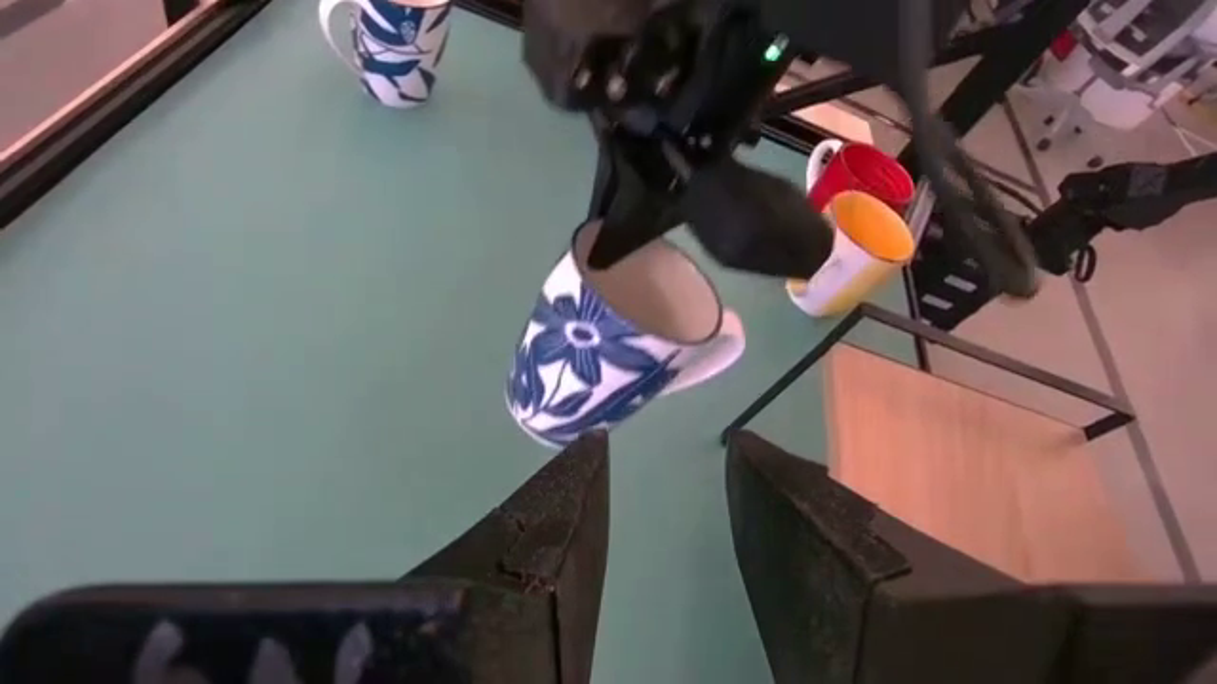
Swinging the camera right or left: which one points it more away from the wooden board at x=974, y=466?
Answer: Left
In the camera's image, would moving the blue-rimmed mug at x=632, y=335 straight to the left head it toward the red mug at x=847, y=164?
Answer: No
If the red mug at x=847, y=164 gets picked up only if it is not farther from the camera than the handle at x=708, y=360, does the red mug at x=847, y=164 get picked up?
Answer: No
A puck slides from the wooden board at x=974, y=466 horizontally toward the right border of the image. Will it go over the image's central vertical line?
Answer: No
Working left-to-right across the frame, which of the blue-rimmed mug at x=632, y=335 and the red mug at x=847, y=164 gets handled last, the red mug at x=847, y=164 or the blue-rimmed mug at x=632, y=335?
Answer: The red mug
